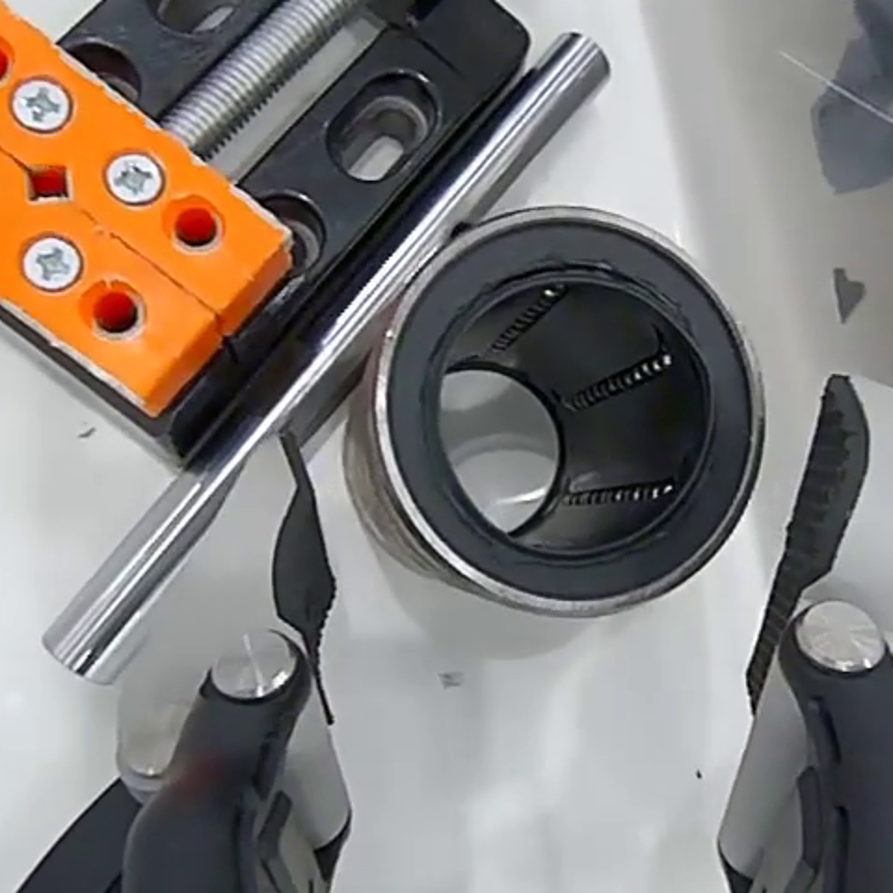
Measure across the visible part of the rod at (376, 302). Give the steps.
Actual size ≈ 14.7 cm
Opposite edges: (66, 666), (595, 46)
Size in pixels = √((595 - 66)² + (666 - 46)²) = 815 px
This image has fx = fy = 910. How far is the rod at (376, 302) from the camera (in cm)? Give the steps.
Distance from the camera = focal length · actual size / size in pixels = 910 · 14.7 / 815 = 16.4 cm
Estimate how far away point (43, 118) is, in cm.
11.9
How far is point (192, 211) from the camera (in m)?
0.12
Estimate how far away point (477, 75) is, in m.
0.16
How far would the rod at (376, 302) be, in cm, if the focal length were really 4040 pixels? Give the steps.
Distance from the camera = focal length · actual size / size in pixels = 4040 · 14.7 / 815 = 72.9 cm
